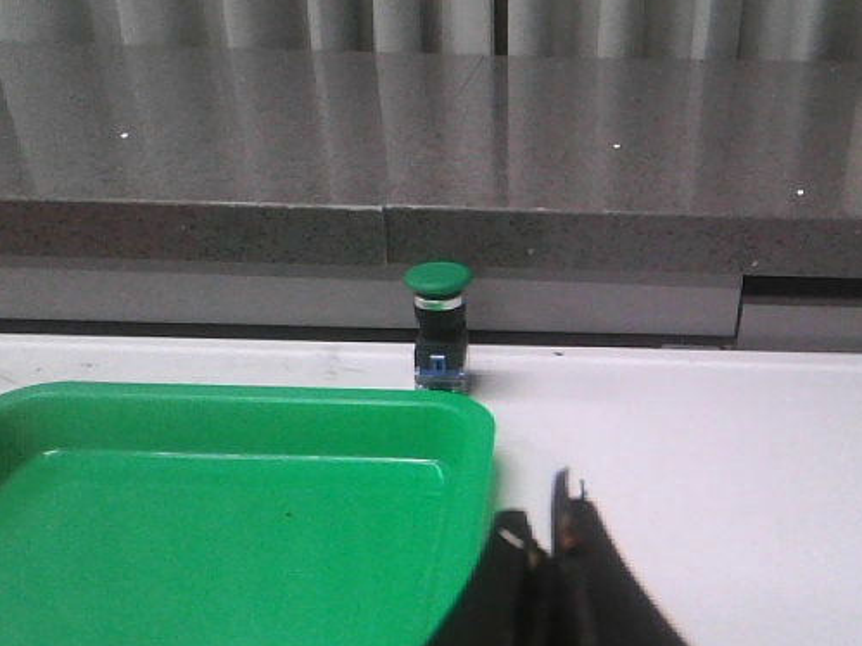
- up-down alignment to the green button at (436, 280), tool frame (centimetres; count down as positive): 6.2
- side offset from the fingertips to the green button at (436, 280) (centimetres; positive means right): -5.8
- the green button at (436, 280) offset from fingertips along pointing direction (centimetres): 34.8
